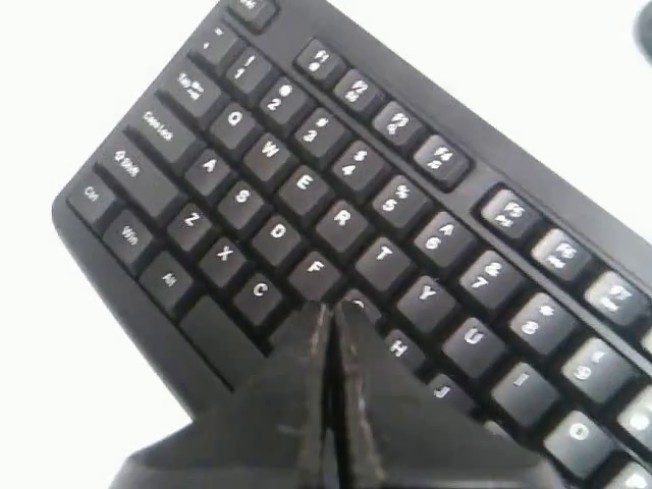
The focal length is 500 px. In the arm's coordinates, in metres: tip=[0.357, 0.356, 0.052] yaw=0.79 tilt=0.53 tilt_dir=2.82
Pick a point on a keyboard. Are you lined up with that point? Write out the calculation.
Keyboard: at (290, 167)
Going straight down, the gripper lands at: (363, 342)
Offset right in the picture ≈ -0.028 m
Offset up in the picture ≈ 0.061 m
Picture right, in the arm's axes = (cos(yaw), sin(yaw)) = (cos(0.79), sin(0.79)) = (0.704, 0.710)
Picture up, in the arm's axes = (-sin(yaw), cos(yaw)) = (-0.710, 0.704)
Move = offset right × picture right + offset up × picture up = -0.028 × (0.704, 0.710) + 0.061 × (-0.710, 0.704) = (-0.063, 0.023) m
Goal = tip + move = (0.357, 0.356) + (-0.063, 0.023) = (0.294, 0.379) m
Distance to move = √((-0.063)² + 0.023²) = 0.067 m
Lined up (within 0.02 m)? 0.067 ≥ 0.02, so no
